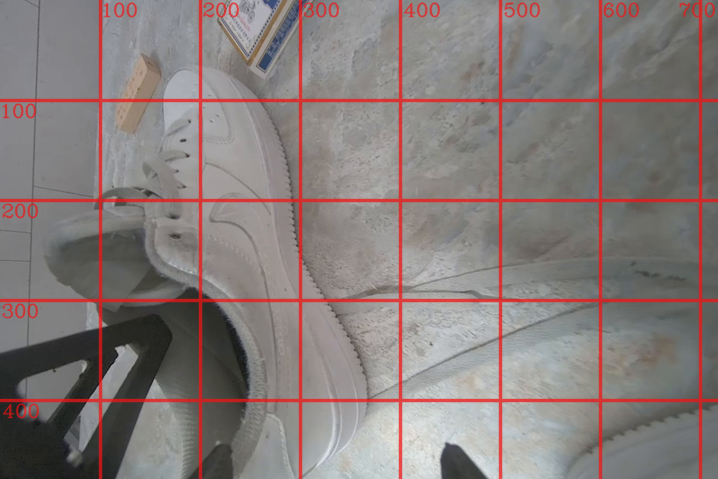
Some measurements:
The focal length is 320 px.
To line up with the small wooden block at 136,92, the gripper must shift left.
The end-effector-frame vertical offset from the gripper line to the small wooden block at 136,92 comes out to 102 mm up.
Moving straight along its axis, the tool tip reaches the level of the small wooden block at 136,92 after 323 mm.
